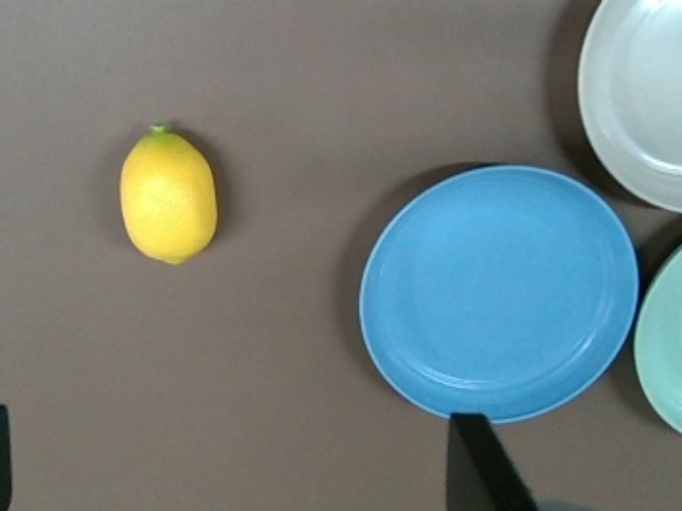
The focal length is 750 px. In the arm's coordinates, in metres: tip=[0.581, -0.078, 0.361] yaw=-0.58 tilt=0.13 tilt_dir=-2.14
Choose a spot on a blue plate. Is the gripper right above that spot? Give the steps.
Blue plate: at (498, 289)
Where the gripper would land: (261, 141)
Offset right in the picture: about 0.171 m
Offset up in the picture: about -0.114 m
Picture right, in the arm's axes = (cos(yaw), sin(yaw)) = (cos(-0.58), sin(-0.58)) = (0.836, -0.548)
Picture up, in the arm's axes = (-sin(yaw), cos(yaw)) = (0.548, 0.836)
Move = offset right * picture right + offset up * picture up = 0.171 * (0.836, -0.548) + (-0.114) * (0.548, 0.836) = (0.080, -0.189) m
Target = tip + move = (0.581, -0.078) + (0.080, -0.189) = (0.661, -0.267) m
Distance to move = sqrt(0.080^2 + (-0.189)^2) = 0.205 m
Lined up (within 0.02 m)? 0.205 >= 0.02, so no
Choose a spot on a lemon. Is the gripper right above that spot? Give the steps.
Lemon: at (166, 173)
Where the gripper would land: (261, 141)
Offset right in the picture: about -0.059 m
Offset up in the picture: about -0.009 m
Picture right, in the arm's axes = (cos(yaw), sin(yaw)) = (cos(-0.58), sin(-0.58)) = (0.836, -0.548)
Picture up, in the arm's axes = (-sin(yaw), cos(yaw)) = (0.548, 0.836)
Move = offset right * picture right + offset up * picture up = -0.059 * (0.836, -0.548) + (-0.009) * (0.548, 0.836) = (-0.054, 0.025) m
Target = tip + move = (0.581, -0.078) + (-0.054, 0.025) = (0.527, -0.053) m
Distance to move = sqrt((-0.054)^2 + 0.025^2) = 0.060 m
Lined up (within 0.02 m)? 0.060 >= 0.02, so no
